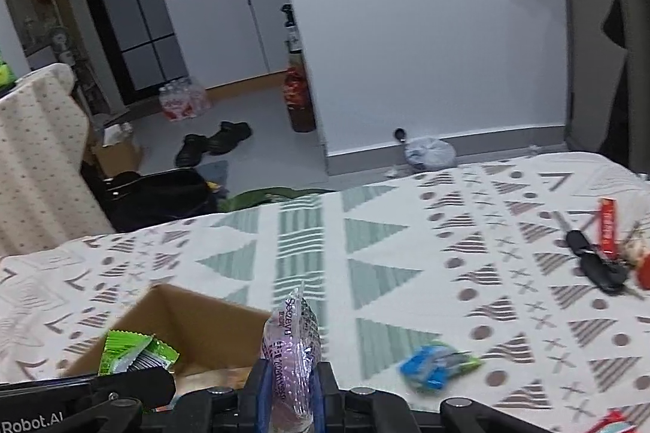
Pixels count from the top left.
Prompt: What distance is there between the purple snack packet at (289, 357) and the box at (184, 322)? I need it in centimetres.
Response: Roughly 26.7 cm.

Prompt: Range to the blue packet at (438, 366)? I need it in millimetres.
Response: Maybe 315 mm.

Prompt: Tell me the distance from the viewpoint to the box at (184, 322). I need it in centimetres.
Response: It's about 38.2 cm away.

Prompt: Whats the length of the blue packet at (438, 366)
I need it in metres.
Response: I'd put the blue packet at (438, 366) at 0.049 m.

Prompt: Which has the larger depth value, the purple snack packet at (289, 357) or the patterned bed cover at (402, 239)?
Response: That would be the patterned bed cover.

